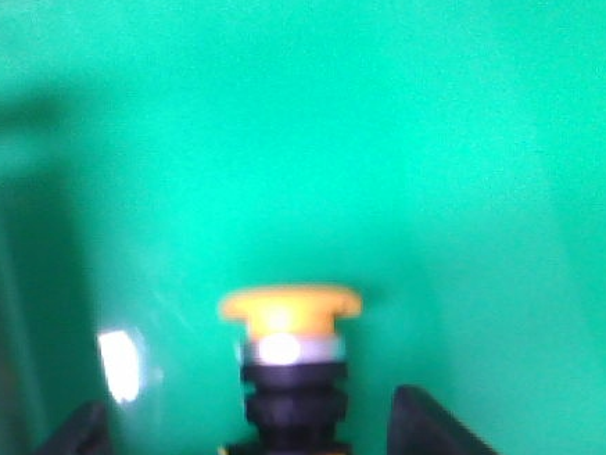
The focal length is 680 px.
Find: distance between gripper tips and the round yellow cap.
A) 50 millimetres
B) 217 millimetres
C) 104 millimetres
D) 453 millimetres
A
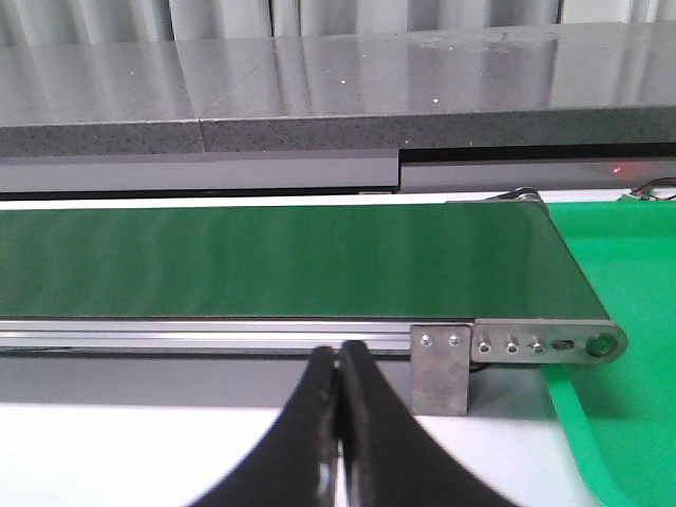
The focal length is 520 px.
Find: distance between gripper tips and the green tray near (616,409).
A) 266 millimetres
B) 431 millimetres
A
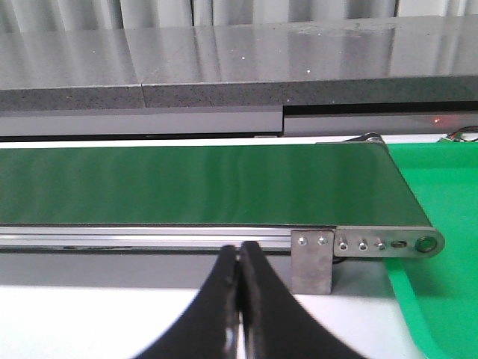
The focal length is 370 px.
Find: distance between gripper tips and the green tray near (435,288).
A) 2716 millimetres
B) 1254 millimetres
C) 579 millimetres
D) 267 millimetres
D
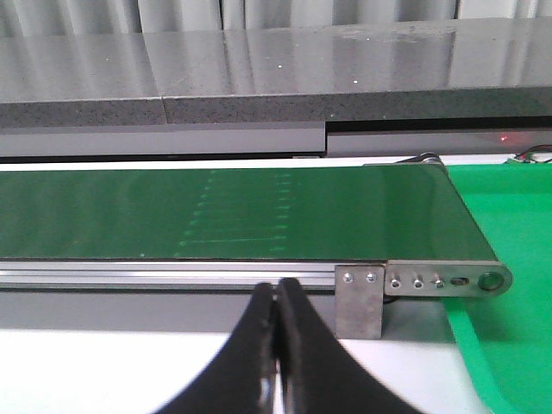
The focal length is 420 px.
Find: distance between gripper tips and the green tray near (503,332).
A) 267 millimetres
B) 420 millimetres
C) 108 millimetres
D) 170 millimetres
A
